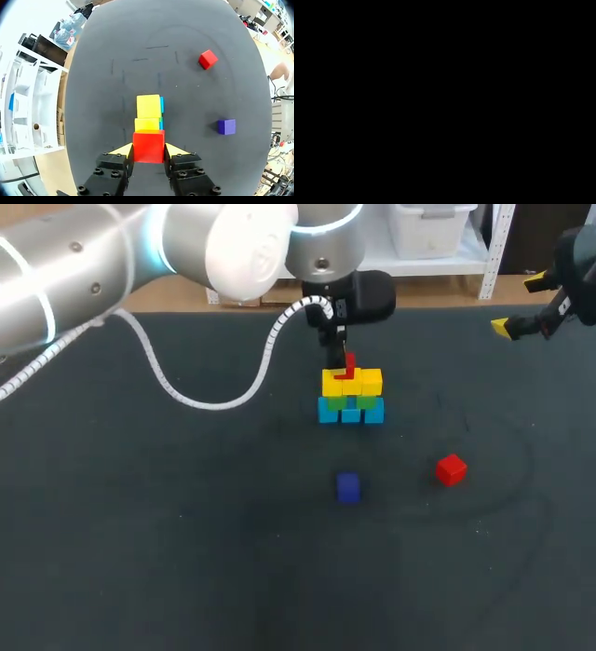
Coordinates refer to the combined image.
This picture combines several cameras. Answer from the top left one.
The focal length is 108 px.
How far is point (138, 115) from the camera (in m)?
0.140
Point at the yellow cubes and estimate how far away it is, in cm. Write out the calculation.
Pixel: (148, 107)
Edge pixels: (137, 106), (161, 106)
Apparent size = 161 - 137 = 24 px
Real size ~ 3.2 cm
Distance = focal length * real size / apparent size = 108 * 3.2 / 24 = 14.4 cm
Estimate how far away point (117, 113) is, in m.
0.240
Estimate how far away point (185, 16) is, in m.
0.247
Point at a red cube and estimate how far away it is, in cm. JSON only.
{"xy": [148, 145], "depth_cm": 9.8}
